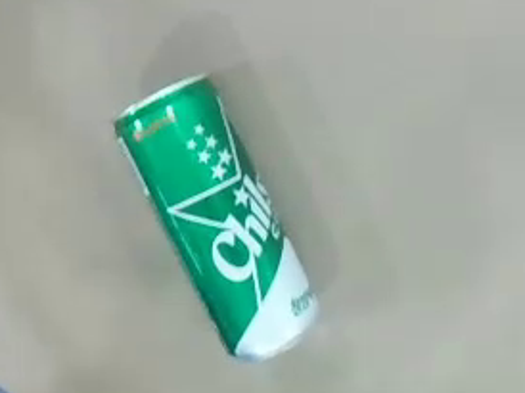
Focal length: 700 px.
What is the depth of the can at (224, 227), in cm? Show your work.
Real size ≈ 13.0 cm
Endpoints: (155, 93), (285, 347)
Apparent size = sqrt((285 - 155)^2 + (347 - 93)^2) = 285 px
Depth = focal length * real size / apparent size = 700 * 13.0 / 285 = 31.9 cm
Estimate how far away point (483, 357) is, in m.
0.354
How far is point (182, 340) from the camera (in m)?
0.384
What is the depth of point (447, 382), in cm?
36.3
